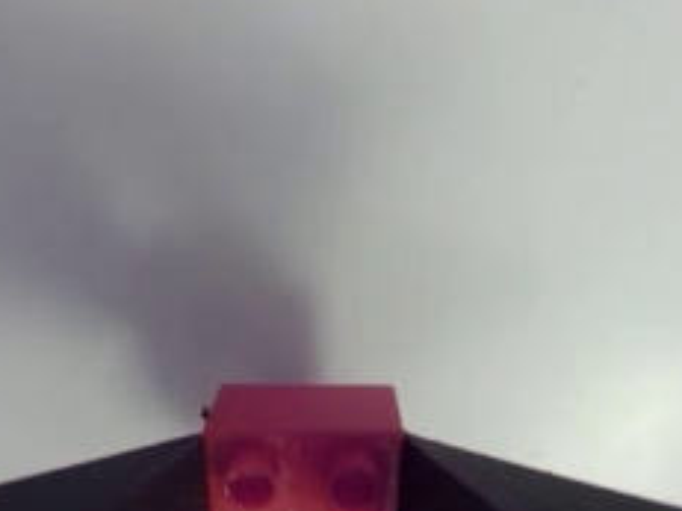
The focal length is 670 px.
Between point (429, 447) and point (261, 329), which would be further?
point (261, 329)

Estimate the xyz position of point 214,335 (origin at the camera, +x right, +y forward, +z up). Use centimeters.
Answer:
(-2.7, 14.3, -1.7)

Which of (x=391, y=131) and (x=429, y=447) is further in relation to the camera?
(x=391, y=131)

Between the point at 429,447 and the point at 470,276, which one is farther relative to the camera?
the point at 470,276

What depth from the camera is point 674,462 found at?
149 mm

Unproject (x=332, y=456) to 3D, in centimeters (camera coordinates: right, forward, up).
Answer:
(-0.1, 9.6, -3.0)

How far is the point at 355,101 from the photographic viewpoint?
13.7cm

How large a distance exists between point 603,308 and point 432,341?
40 mm

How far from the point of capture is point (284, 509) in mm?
97

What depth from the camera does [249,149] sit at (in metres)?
0.138

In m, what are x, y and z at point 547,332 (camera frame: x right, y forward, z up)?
(0.046, 0.144, -0.017)

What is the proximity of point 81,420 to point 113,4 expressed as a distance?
9.5 centimetres

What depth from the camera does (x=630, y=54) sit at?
13.6cm

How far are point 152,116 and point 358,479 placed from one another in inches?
3.39

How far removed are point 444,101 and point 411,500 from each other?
82 mm

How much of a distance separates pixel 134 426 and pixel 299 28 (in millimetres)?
96

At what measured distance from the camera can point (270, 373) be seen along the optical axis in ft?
0.474

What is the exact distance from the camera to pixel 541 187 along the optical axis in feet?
0.457

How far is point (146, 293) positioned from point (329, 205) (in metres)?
0.044

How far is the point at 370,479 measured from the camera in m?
0.096

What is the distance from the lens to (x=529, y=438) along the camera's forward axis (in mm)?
147
